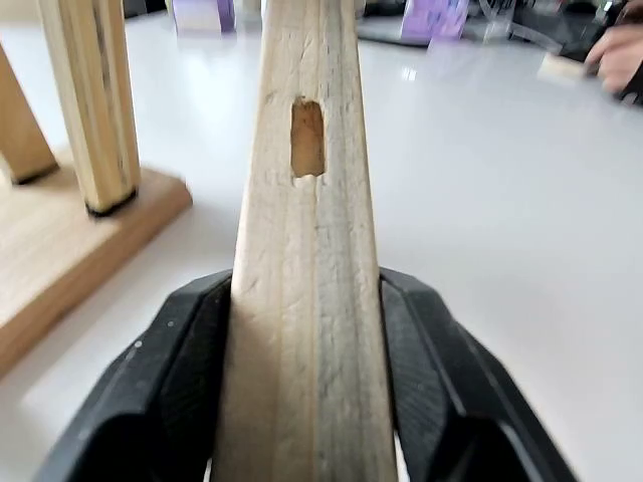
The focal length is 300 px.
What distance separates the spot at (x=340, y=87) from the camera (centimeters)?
Roughly 11.4 centimeters from the viewpoint.
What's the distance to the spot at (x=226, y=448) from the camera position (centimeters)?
Its depth is about 6.2 centimeters.
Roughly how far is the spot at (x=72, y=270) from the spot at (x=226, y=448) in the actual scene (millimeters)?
Around 155 millimeters, point to point.
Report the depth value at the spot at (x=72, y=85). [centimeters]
I'd say 15.0 centimeters.
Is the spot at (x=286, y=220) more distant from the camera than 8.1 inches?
No.
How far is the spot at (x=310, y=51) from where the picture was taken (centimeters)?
Roughly 12.1 centimeters from the viewpoint.
